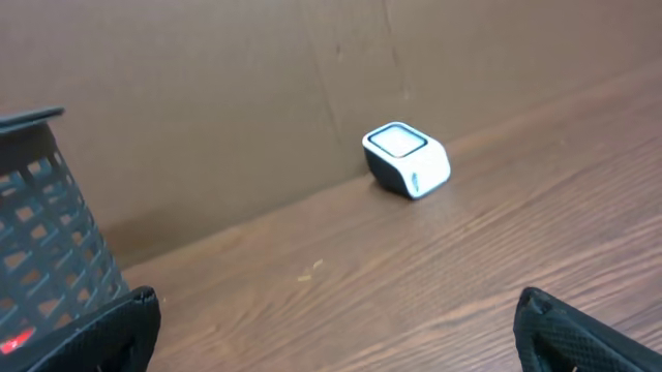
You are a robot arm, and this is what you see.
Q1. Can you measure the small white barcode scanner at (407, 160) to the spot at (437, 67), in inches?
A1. It comes to 9.4 in.

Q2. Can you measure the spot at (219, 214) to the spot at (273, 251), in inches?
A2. It comes to 7.2 in.

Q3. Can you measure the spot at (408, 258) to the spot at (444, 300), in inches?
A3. It comes to 3.1 in.

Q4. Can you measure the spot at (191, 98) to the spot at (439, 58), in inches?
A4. It comes to 17.6 in.

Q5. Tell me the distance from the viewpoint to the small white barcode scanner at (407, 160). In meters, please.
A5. About 0.503 m.

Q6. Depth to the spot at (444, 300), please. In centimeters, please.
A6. About 33.1 cm.

